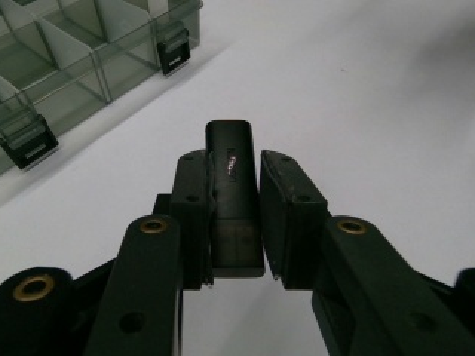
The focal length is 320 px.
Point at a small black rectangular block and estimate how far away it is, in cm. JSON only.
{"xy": [232, 223], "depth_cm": 9.4}
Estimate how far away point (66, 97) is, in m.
0.192
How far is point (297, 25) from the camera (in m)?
0.281
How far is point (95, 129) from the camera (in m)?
0.211
